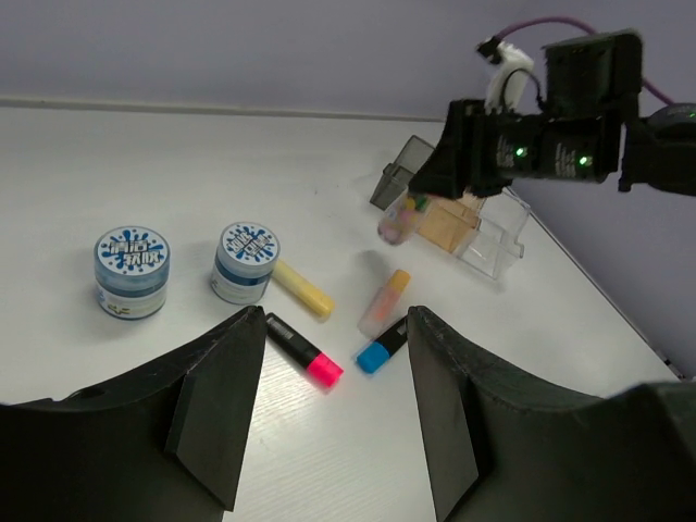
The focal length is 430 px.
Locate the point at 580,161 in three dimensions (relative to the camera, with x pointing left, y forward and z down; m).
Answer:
(-0.200, 0.369, -0.092)

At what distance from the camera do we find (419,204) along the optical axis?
1.703 feet

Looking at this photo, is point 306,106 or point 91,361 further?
point 306,106

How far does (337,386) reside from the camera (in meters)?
0.455

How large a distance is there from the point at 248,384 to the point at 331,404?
332mm

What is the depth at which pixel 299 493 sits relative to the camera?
37.5 centimetres

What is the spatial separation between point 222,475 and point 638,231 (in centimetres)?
85.9

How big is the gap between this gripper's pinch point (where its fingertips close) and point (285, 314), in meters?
0.347

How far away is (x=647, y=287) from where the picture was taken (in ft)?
2.488

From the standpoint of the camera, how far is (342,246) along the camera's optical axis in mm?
592

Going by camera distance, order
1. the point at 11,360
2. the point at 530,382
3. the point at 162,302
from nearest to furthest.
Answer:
1. the point at 530,382
2. the point at 11,360
3. the point at 162,302

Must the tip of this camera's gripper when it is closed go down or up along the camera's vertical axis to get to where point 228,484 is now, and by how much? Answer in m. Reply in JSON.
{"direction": "down", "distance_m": 0.039}

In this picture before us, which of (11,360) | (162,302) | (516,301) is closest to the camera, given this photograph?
(11,360)

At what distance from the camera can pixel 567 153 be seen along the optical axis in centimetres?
37.6

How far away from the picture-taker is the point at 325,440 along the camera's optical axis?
0.414 meters

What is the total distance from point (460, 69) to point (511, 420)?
0.986 meters

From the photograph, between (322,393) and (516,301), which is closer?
(322,393)

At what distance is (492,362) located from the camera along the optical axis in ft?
0.299

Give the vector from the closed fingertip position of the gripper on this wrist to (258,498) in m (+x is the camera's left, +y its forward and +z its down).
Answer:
(0.074, 0.211, 0.181)

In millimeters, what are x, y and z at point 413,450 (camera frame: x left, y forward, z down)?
(-65, 442, 191)

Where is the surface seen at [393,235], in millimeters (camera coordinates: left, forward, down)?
(-54, 551, -41)

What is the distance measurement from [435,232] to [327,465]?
38.6cm

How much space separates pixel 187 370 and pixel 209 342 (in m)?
0.018

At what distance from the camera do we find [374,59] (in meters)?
0.781

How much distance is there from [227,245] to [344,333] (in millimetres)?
169

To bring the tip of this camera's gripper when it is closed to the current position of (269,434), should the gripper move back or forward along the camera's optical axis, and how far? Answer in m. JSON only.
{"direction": "forward", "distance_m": 0.248}

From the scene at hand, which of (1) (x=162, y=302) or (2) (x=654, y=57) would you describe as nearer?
(1) (x=162, y=302)
